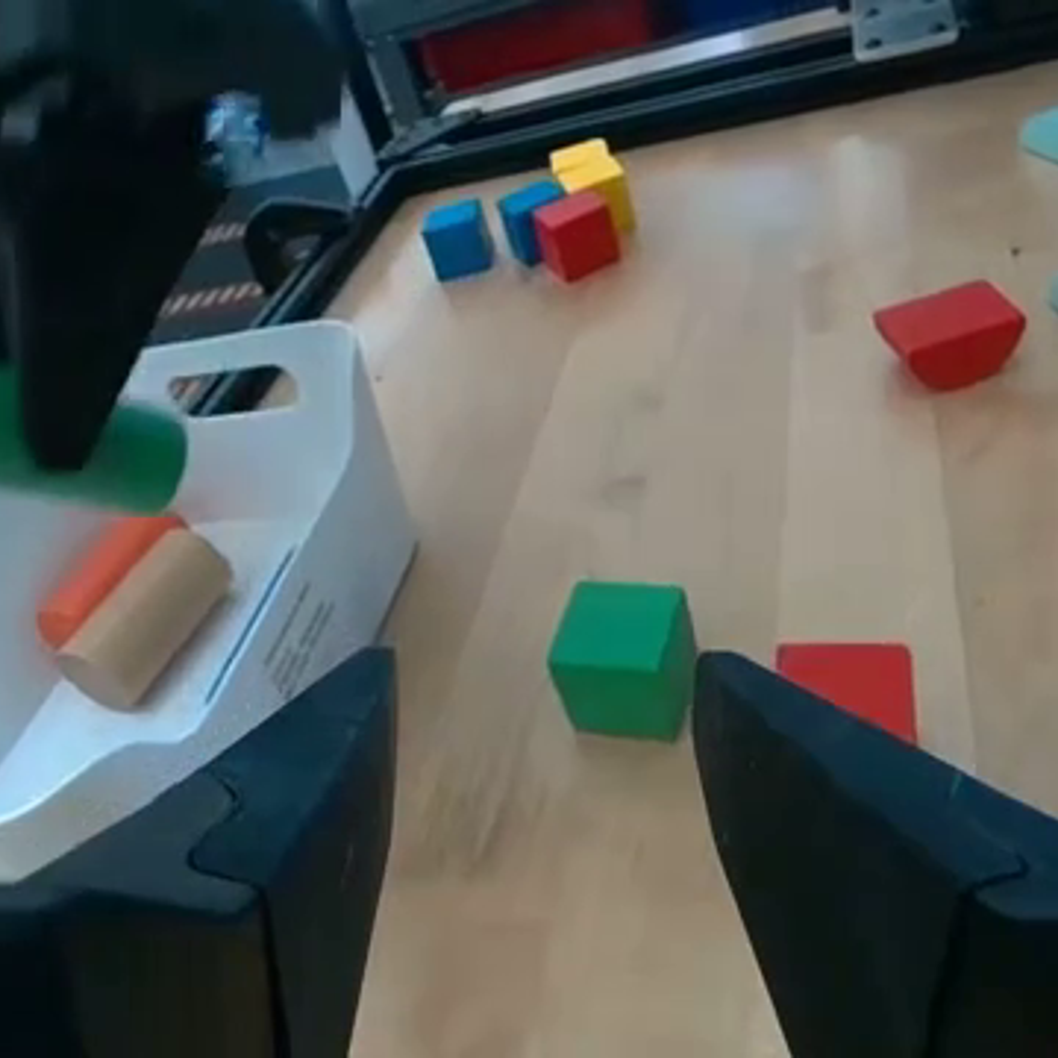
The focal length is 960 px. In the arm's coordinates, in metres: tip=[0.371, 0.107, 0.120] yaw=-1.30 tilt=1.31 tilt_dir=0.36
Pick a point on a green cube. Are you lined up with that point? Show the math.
Green cube: pixel (621, 653)
Where the gripper would land if lowered vertically: below the image
Gap right in the image ≈ 0.001 m
Gap up in the image ≈ 0.100 m
Image right, in the arm's axes = (cos(yaw), sin(yaw)) = (cos(-1.30), sin(-1.30)) = (0.267, -0.964)
Image up, in the arm's axes = (-sin(yaw), cos(yaw)) = (0.964, 0.267)
Move = gap right × image right + gap up × image up = 0.001 × (0.267, -0.964) + 0.100 × (0.964, 0.267) = (0.097, 0.026) m
Target = tip + move = (0.371, 0.107) + (0.097, 0.026) = (0.468, 0.133) m
Length of the move = √(0.097² + 0.026²) = 0.100 m
Lined up (within 0.02 m)? 0.100 ≥ 0.02, so no
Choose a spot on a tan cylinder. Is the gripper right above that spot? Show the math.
Tan cylinder: pixel (142, 612)
Where the gripper would land if lowered vertically: below the image
Gap right in the image ≈ -0.152 m
Gap up in the image ≈ 0.166 m
Image right, in the arm's axes = (cos(yaw), sin(yaw)) = (cos(-1.30), sin(-1.30)) = (0.267, -0.964)
Image up, in the arm's axes = (-sin(yaw), cos(yaw)) = (0.964, 0.267)
Move = gap right × image right + gap up × image up = -0.152 × (0.267, -0.964) + 0.166 × (0.964, 0.267) = (0.119, 0.191) m
Target = tip + move = (0.371, 0.107) + (0.119, 0.191) = (0.490, 0.298) m
Length of the move = √(0.119² + 0.191²) = 0.225 m
Lined up (within 0.02 m)? 0.225 ≥ 0.02, so no
